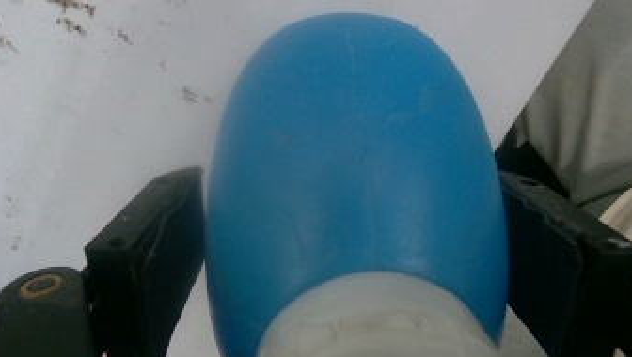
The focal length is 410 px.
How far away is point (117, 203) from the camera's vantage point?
0.755 feet

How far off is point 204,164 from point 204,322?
0.105 meters

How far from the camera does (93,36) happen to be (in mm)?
201

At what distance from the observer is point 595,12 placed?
336 mm

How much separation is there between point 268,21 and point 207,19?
0.100 ft

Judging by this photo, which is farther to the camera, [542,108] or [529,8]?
[542,108]

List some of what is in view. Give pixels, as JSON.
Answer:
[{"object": "blue bottle", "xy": [356, 185]}]

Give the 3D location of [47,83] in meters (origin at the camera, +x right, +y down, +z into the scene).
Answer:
(-0.143, -0.051, 0.208)

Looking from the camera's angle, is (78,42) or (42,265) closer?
(78,42)

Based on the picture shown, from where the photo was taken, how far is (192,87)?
21.2 cm

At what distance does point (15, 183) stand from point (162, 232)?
204mm

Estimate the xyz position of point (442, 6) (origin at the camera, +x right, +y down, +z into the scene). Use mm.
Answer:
(64, -87, 205)

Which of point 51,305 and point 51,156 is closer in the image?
point 51,305

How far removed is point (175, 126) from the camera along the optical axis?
218 mm

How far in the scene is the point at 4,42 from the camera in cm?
20.0

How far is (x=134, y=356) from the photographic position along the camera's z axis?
0.238 feet

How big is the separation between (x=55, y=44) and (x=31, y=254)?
5.00 inches

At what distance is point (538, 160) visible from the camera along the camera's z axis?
474mm
